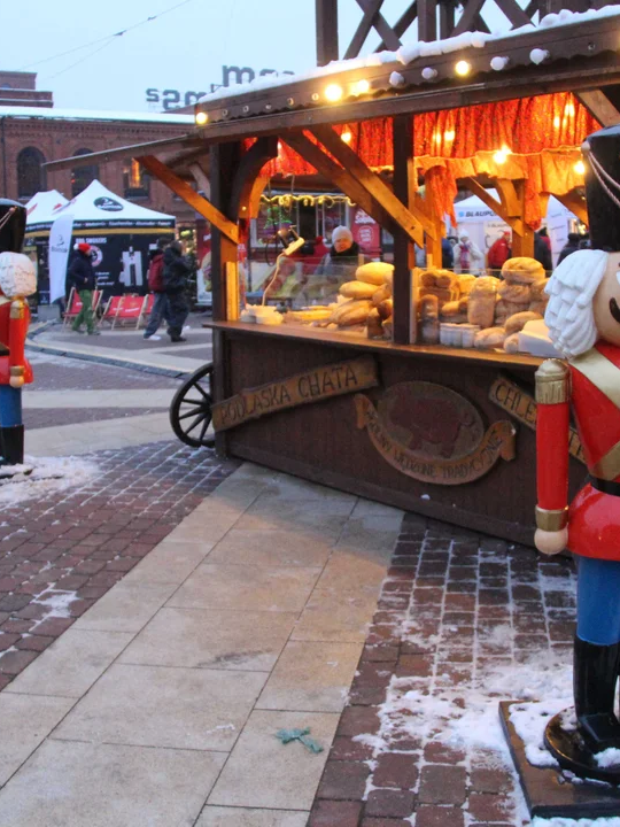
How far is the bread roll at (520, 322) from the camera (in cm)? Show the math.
Endpoints: (505, 331), (540, 313)
Real span ≈ 24.9 cm
Apparent span = √((540 − 505)² + (331 − 313)²) = 39 px
Focal length ≈ 1000 px
Distance from the camera = focal length × real span / apparent span = 1000 × 24.9 / 39 = 638.5 cm
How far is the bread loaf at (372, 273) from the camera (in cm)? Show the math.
Endpoints: (355, 273), (392, 273)
Real span ≈ 31.4 cm
Apparent span = 392 − 355 = 37 px
Distance from the camera = focal length × real span / apparent span = 1000 × 31.4 / 37 = 848.6 cm
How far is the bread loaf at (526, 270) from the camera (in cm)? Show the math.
Endpoints: (501, 270), (545, 270)
Real span ≈ 29.9 cm
Apparent span = 545 − 501 = 44 px
Distance from the camera = focal length × real span / apparent span = 1000 × 29.9 / 44 = 679.5 cm
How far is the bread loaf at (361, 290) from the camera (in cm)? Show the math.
Endpoints: (340, 286), (374, 293)
Real span ≈ 28.9 cm
Apparent span = √((374 − 340)² + (293 − 286)²) = 35 px
Distance from the camera = focal length × real span / apparent span = 1000 × 28.9 / 35 = 825.7 cm
